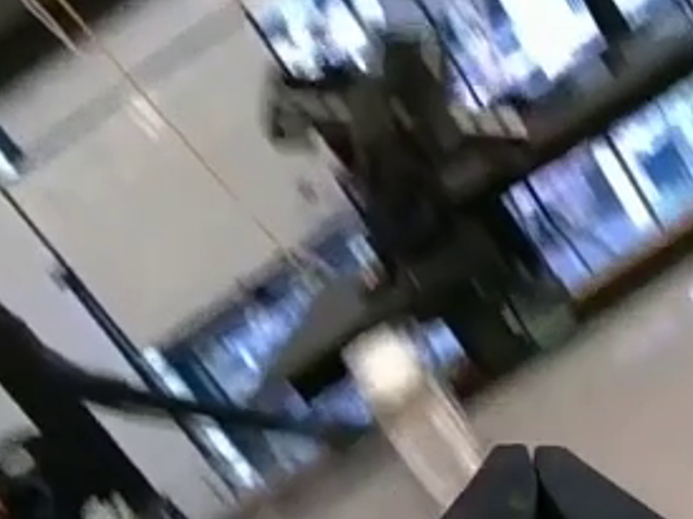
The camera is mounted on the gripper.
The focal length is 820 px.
the spot at pixel [563, 91] compared to the spot at pixel [371, 170], nearer: the spot at pixel [371, 170]
the spot at pixel [376, 457] compared to the spot at pixel [260, 228], nearer: the spot at pixel [376, 457]
the spot at pixel [298, 512] compared to the spot at pixel [633, 167], nearer: the spot at pixel [298, 512]
the spot at pixel [34, 366]–the spot at pixel [376, 457] distance: 316 mm
